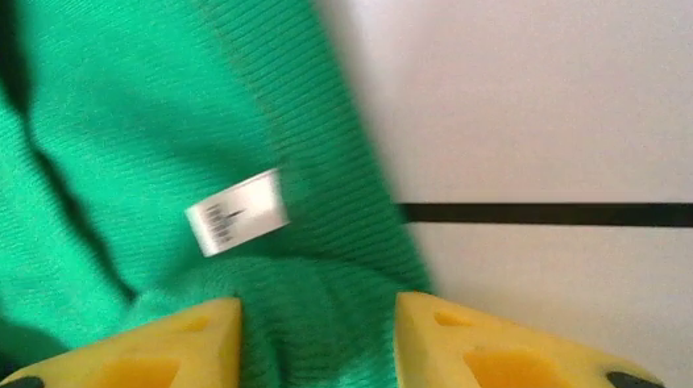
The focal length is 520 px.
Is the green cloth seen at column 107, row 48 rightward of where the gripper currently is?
no

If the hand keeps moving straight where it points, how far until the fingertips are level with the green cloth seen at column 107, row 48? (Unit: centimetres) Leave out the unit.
5.3

